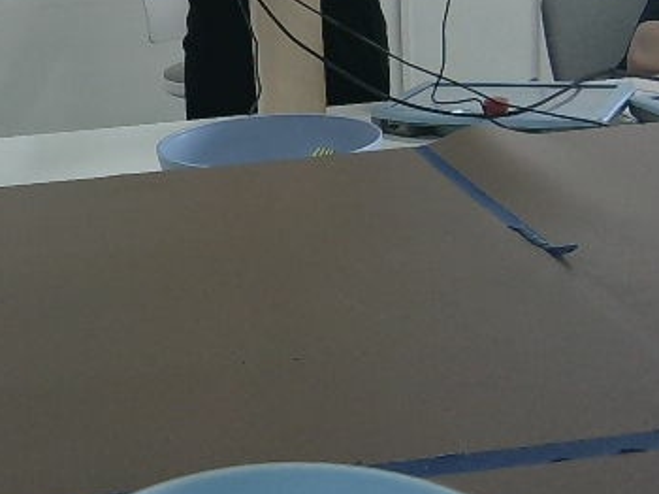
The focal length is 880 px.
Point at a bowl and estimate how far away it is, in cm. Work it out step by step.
Pixel: (253, 138)
Edges: (156, 148), (377, 127)
Span in the image = √((377 - 156)² + (148 - 127)²) = 222 px
True span ≈ 19.8 cm
Depth = focal length × true span / span in the image = 880 × 19.8 / 222 = 78.5 cm
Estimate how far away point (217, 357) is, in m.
0.369
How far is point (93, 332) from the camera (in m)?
0.403
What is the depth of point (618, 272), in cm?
41.9
